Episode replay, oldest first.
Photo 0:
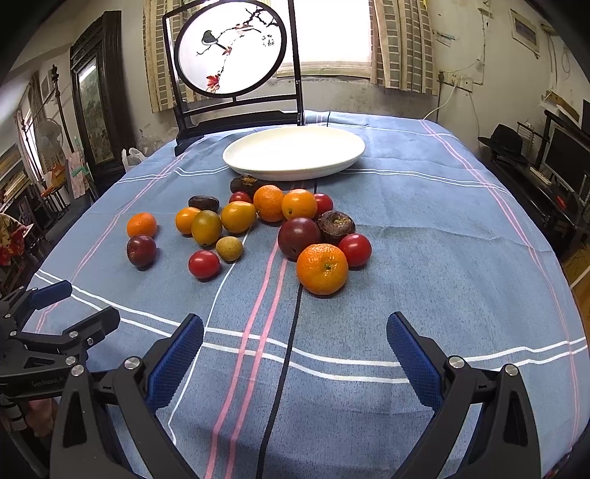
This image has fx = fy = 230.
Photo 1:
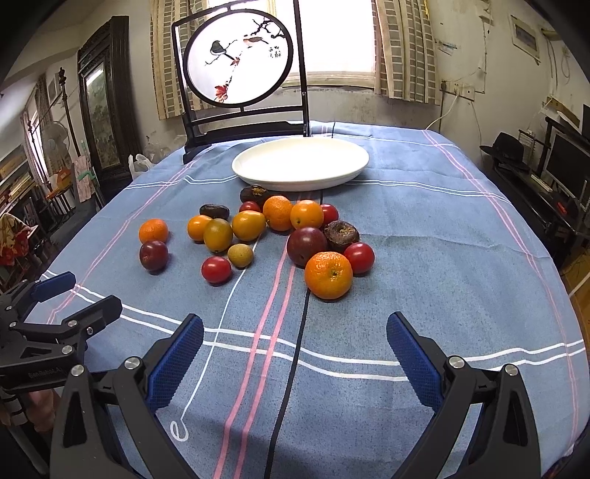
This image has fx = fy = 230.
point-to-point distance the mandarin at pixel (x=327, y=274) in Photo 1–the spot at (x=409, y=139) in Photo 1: 24.1 inches.
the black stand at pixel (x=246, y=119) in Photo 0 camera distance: 20.5 inches.
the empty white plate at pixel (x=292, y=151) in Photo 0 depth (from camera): 16.5 inches.
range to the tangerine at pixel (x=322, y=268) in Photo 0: 6.9 inches.
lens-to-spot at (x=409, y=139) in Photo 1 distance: 22.4 inches.
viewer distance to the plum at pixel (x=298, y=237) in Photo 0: 8.0 inches.
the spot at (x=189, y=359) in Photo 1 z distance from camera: 3.5 inches.
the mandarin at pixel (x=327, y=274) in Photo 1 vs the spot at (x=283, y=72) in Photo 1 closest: The mandarin at pixel (x=327, y=274) in Photo 1.
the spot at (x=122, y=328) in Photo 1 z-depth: 7.3 inches.
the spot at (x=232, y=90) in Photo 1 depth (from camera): 18.6 inches.
